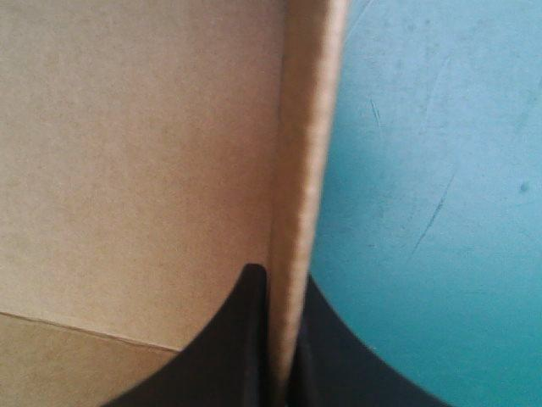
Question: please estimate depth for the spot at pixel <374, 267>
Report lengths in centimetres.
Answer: It's about 21.2 cm away.

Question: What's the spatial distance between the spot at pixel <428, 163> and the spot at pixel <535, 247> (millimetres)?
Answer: About 65 mm apart.

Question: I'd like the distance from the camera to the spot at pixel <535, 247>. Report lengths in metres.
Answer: About 0.201 m from the camera.

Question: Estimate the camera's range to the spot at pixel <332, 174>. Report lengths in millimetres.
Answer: The camera is 205 mm from the spot at pixel <332, 174>.

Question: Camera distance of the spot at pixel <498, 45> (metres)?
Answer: About 0.186 m from the camera.

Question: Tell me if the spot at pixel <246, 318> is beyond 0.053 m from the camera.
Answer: yes

